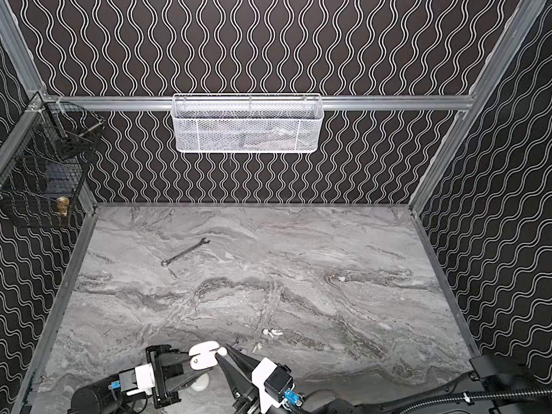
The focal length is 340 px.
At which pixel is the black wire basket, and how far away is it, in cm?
(45, 177), 92.7 cm
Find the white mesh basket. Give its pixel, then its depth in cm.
(222, 122), 61.1 cm
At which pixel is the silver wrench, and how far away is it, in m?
(163, 262), 1.070 m
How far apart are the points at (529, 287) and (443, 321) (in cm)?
23.8
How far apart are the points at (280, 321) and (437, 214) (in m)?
0.66
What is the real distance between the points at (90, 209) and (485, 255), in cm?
125.9
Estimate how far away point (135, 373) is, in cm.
50.5
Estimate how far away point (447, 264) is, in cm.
108.9
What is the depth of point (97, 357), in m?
0.89
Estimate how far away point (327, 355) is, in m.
0.89
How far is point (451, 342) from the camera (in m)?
0.91
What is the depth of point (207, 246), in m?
1.12
